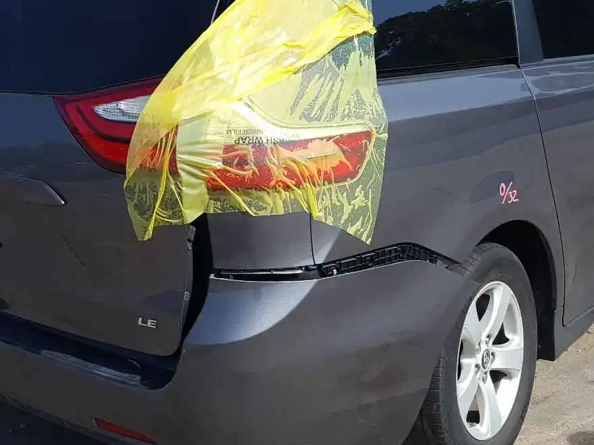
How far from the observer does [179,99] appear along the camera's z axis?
2608 mm

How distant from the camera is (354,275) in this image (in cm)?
285

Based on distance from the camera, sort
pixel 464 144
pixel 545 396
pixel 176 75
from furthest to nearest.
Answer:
1. pixel 545 396
2. pixel 464 144
3. pixel 176 75

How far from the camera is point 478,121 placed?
3.29 metres

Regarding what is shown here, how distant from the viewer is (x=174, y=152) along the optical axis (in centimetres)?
260

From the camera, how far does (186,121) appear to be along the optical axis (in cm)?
259

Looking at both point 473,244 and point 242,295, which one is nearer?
point 242,295

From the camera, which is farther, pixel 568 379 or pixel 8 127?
pixel 568 379

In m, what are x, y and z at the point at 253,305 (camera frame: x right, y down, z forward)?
(-0.11, 0.21, 2.72)

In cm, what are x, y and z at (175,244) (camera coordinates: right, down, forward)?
(-32, 6, 275)

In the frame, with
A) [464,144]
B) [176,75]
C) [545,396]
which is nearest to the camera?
[176,75]

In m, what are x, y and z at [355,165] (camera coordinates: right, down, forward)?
(0.15, -0.15, 2.79)

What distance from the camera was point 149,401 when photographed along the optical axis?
9.25ft

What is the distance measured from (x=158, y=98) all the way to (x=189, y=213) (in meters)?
0.30

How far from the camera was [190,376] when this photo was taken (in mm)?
2761

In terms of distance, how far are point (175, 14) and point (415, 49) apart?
0.78 meters

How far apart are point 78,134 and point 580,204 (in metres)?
1.95

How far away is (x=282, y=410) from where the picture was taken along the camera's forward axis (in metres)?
2.81

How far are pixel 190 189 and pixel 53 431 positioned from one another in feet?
5.76

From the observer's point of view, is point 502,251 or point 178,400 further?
point 502,251

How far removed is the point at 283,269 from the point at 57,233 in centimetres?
67

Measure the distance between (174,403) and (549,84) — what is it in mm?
1810

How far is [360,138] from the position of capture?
9.23 ft
